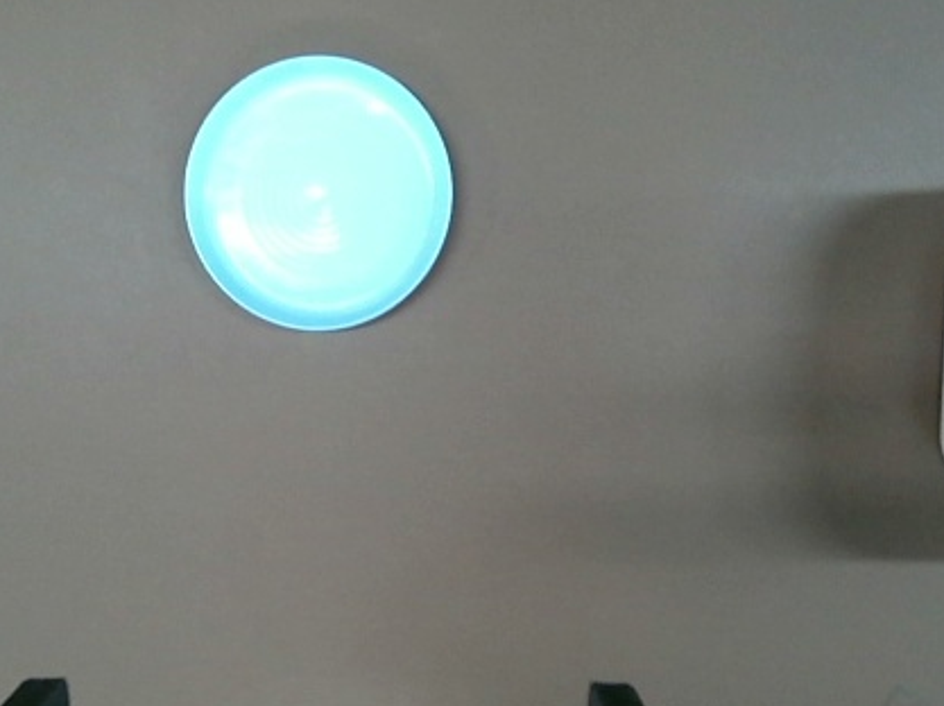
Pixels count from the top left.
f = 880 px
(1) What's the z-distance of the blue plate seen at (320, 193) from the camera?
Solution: It's roughly 61.3 centimeters from the lens.
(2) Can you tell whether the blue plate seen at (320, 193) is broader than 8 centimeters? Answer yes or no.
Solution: Yes
